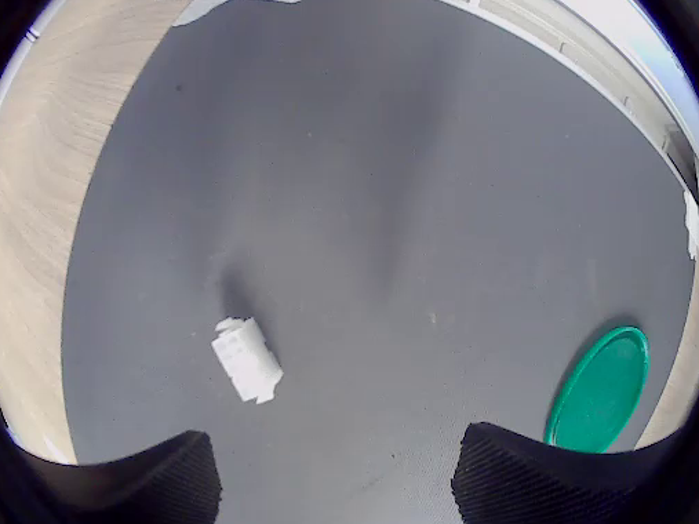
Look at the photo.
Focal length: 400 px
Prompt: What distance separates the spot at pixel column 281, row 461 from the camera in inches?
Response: ~5.4 inches

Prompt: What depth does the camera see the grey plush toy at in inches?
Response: The camera can't see the grey plush toy from here.

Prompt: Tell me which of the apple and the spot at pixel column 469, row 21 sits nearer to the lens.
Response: I can't tell, because I don't see any apple.

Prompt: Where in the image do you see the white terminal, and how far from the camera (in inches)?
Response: column 246, row 360, 4.6 inches

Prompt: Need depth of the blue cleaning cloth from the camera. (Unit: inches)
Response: I'd need a view that shows the blue cleaning cloth, and this one doesn't.

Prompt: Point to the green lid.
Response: column 597, row 386

